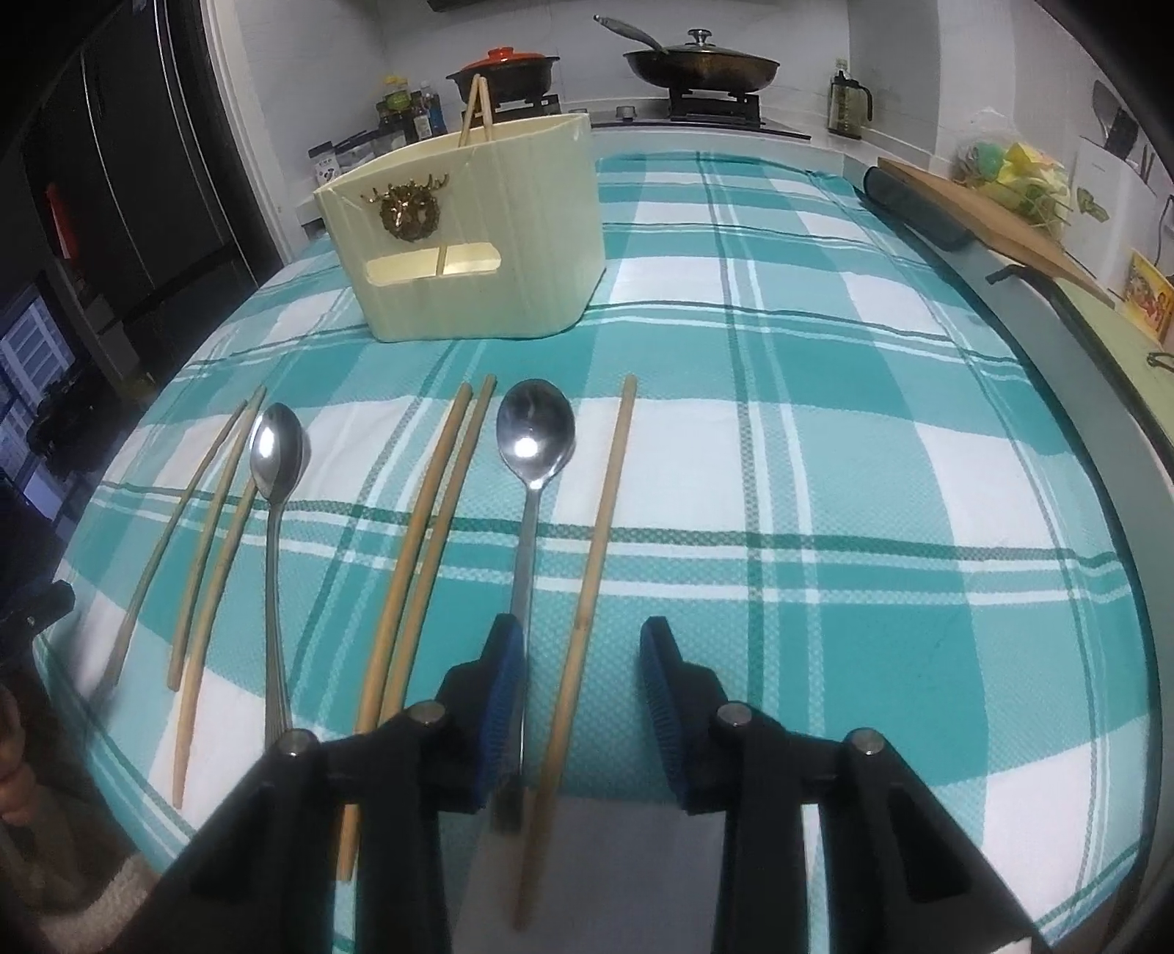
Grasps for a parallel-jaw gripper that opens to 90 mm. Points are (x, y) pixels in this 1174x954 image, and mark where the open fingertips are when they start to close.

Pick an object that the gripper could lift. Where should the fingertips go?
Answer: [[240, 484], [319, 417]]

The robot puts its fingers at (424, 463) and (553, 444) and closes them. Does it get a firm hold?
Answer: No

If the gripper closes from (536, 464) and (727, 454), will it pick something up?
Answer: No

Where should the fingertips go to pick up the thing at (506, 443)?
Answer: [[475, 453], [598, 420]]

